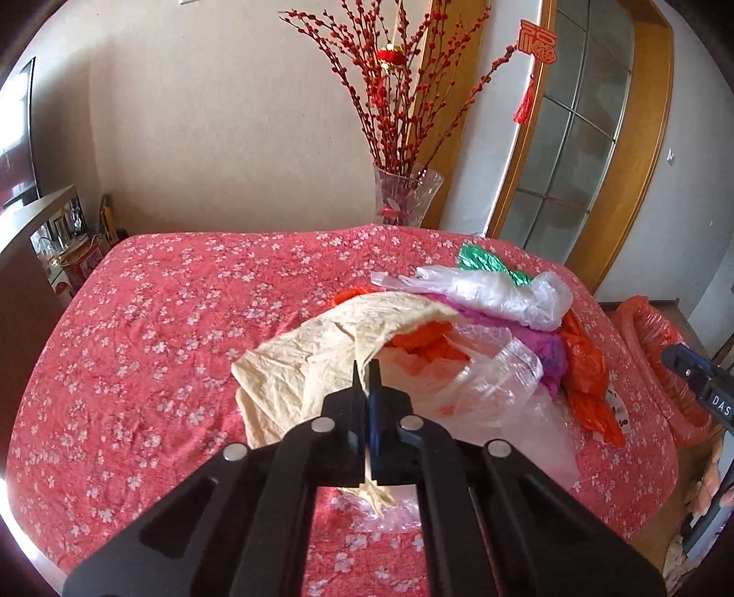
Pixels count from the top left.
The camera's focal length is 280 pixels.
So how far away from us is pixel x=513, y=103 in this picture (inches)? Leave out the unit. 24.5
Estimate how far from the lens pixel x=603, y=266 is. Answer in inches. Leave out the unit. 47.0
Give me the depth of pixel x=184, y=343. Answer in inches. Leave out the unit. 7.4
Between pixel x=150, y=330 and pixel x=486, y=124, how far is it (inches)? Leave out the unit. 36.4
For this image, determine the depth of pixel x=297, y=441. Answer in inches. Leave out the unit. 2.7
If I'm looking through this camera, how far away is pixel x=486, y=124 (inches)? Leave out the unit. 26.6
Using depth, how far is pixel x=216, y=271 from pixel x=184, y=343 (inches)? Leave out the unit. 3.6
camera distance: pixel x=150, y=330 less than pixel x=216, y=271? yes
